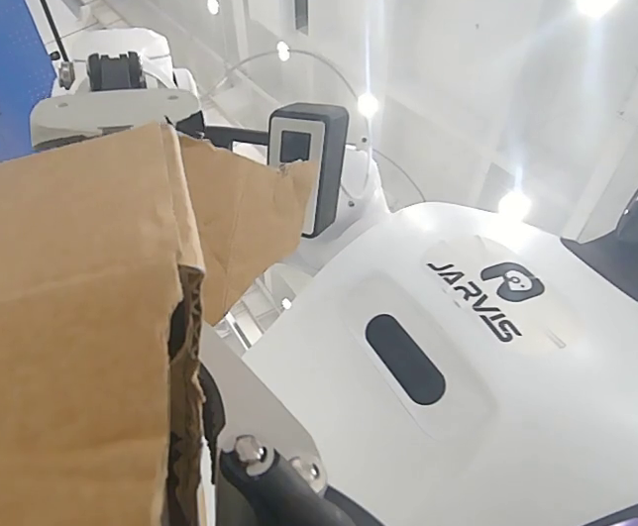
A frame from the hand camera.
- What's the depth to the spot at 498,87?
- 183.4 inches
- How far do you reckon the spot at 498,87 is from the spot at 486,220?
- 185.3 inches
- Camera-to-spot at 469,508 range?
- 10.8 inches
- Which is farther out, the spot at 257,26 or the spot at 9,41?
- the spot at 257,26
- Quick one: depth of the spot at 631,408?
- 11.2 inches
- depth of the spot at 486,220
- 15.2 inches
